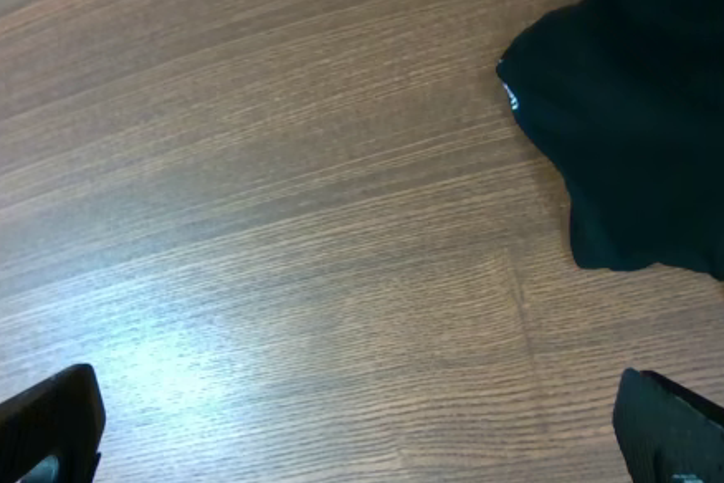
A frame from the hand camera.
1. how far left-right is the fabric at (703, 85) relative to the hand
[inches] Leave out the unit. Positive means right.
+6.3
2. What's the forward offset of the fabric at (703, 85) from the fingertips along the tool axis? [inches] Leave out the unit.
7.4
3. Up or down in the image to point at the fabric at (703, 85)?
up
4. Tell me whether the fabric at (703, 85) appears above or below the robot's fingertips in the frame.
above
